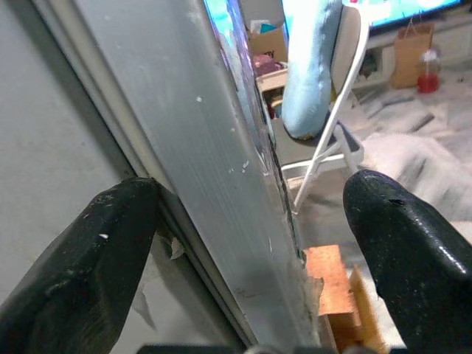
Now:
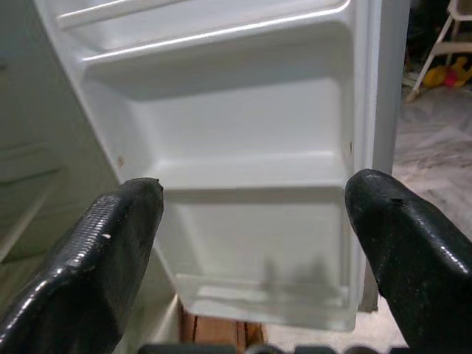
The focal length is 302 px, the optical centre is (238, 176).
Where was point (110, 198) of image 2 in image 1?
on the gripper
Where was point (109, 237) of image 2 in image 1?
on the gripper
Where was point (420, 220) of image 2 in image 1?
on the gripper
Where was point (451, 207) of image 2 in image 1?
out of view
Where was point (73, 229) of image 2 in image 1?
on the gripper
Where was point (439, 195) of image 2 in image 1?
out of view
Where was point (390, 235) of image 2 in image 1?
on the gripper
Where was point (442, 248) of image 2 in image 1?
on the gripper
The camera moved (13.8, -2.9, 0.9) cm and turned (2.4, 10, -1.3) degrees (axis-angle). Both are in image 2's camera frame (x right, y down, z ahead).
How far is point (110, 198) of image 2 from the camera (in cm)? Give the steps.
In image 1: it moves with the camera, so can't triangulate
Depth by eye ≈ 7.5 cm
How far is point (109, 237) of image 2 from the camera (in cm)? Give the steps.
In image 1: it moves with the camera, so can't triangulate
Depth by eye ≈ 6.5 cm
